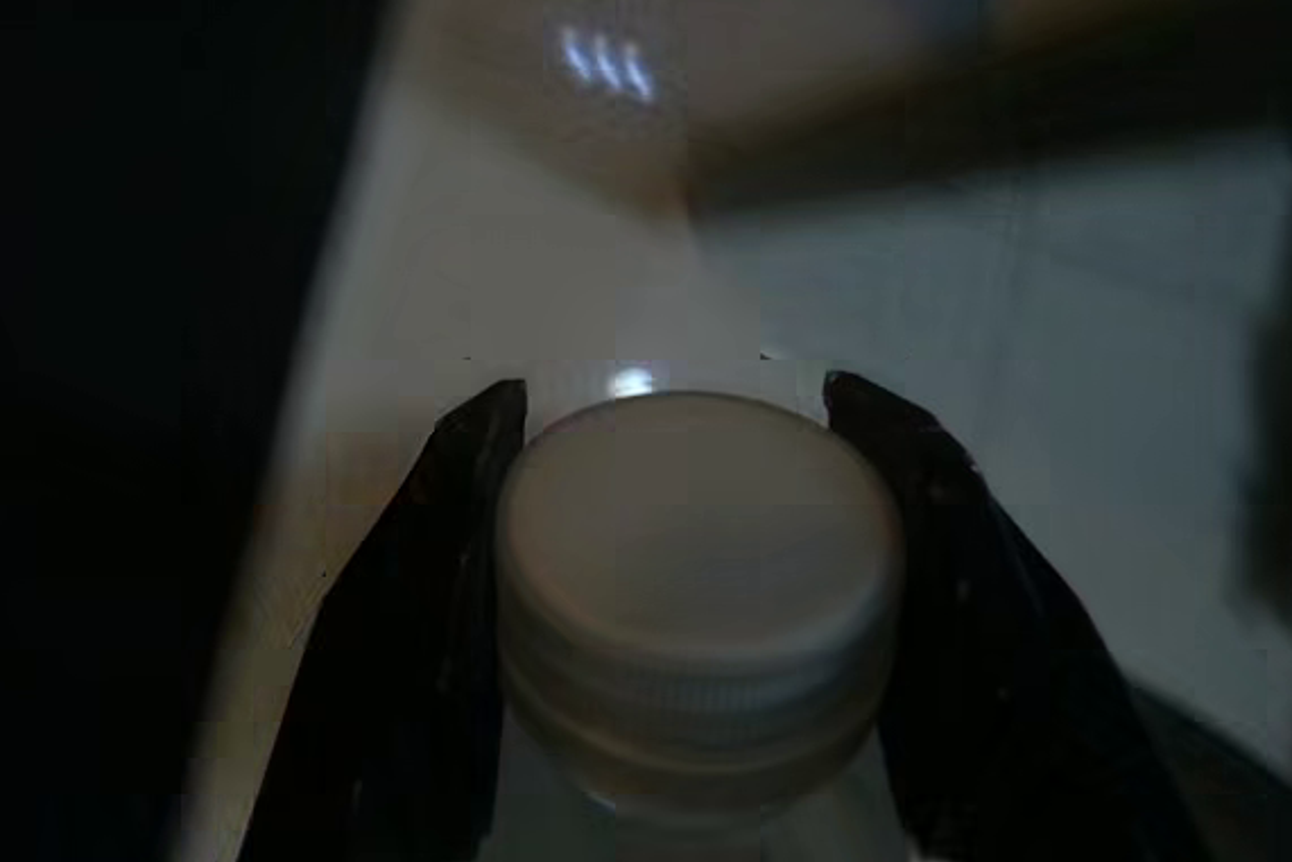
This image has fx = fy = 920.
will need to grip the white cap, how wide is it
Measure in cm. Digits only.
3.1
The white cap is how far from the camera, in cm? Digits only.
7.4
